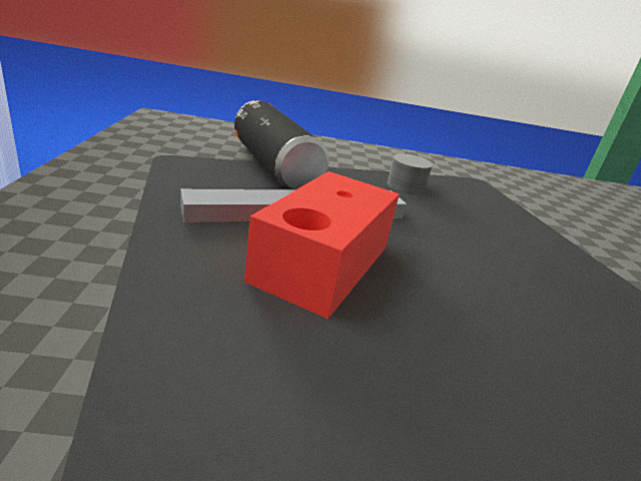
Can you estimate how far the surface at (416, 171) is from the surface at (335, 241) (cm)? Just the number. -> 22.9
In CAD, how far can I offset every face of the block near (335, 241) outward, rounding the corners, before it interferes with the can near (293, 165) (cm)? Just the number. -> 5.8
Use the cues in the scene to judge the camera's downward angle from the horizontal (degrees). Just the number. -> 28
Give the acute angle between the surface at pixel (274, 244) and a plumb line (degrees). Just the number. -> 0
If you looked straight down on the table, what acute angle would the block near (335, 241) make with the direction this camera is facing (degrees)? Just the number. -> 21
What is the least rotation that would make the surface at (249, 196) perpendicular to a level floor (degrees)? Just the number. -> 90
